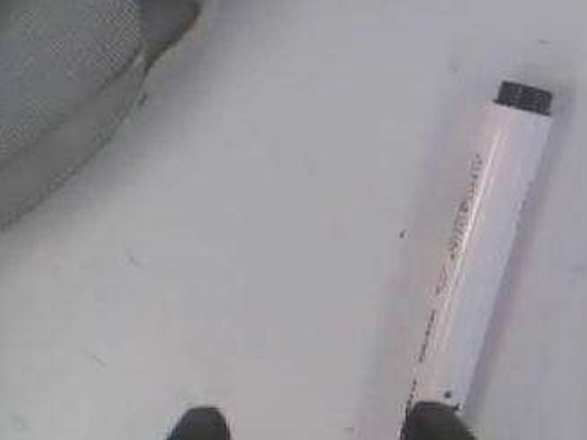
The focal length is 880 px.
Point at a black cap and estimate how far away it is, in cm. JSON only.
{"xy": [516, 96], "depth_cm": 20.9}
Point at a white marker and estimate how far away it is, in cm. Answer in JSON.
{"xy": [507, 155], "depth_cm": 21.5}
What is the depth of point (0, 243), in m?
0.243
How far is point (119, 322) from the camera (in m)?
0.241
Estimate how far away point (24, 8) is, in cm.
22.4
